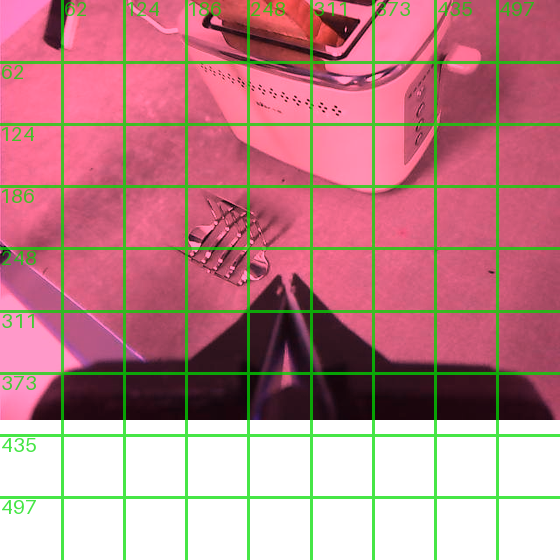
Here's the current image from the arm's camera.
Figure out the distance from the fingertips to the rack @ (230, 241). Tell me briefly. Roughly 354 mm.
